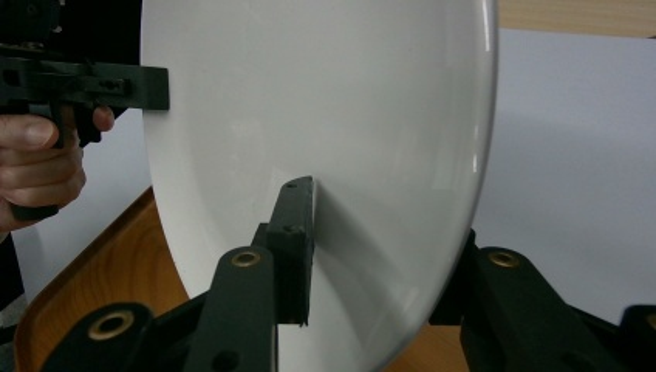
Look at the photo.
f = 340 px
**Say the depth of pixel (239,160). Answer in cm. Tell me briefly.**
Along the camera's viewing axis, pixel (239,160) is 15.8 centimeters out.

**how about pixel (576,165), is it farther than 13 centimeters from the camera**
Yep.

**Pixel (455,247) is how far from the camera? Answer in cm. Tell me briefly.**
From the lens, pixel (455,247) is about 6.7 centimeters away.

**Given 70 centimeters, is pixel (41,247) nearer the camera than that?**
Yep.

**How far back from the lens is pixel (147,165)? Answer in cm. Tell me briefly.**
Pixel (147,165) has a depth from the camera of 41.1 centimeters.

